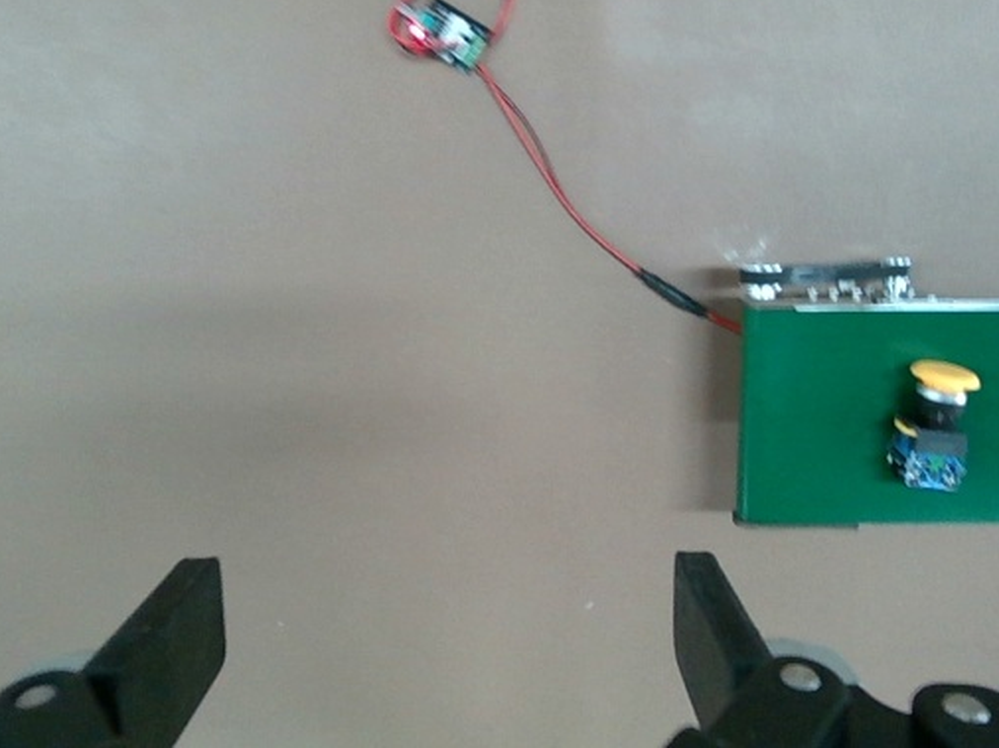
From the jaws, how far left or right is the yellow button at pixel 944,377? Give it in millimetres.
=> Just about 292 mm to the right.
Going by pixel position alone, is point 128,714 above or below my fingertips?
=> In the camera image, point 128,714 is below the fingertips.
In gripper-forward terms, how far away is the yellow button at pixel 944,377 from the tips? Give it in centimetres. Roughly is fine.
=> The yellow button at pixel 944,377 is 32 cm ahead.
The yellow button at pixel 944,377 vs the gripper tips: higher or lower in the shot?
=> In the shot, the yellow button at pixel 944,377 appears higher than the gripper tips.
